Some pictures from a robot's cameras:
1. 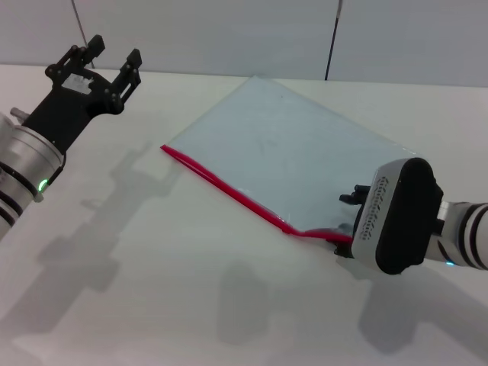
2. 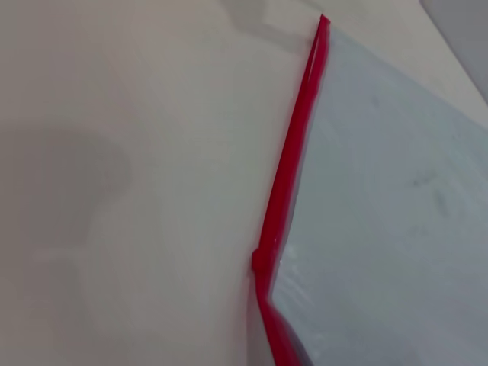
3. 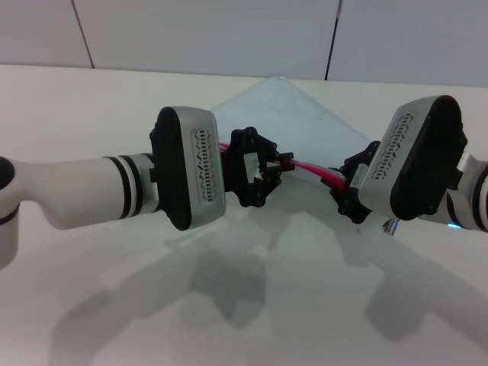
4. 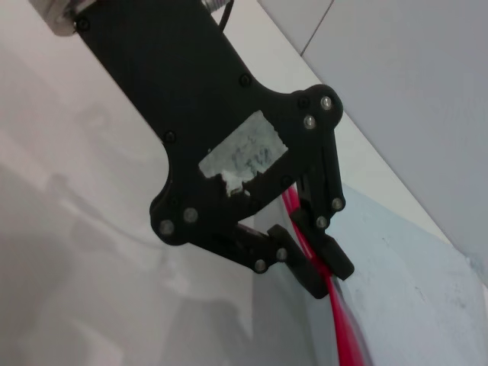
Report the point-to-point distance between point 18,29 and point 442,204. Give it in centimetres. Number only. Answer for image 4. 41.6
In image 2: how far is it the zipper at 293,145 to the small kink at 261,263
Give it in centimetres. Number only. 8.8
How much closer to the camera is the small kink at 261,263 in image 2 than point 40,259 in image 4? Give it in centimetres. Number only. 3.9
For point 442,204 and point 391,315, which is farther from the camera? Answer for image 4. point 442,204
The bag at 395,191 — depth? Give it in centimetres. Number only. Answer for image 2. 30.5
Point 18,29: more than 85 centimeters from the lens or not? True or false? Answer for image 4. False
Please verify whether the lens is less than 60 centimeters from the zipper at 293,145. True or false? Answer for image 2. True
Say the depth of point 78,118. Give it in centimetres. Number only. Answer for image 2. 22.5
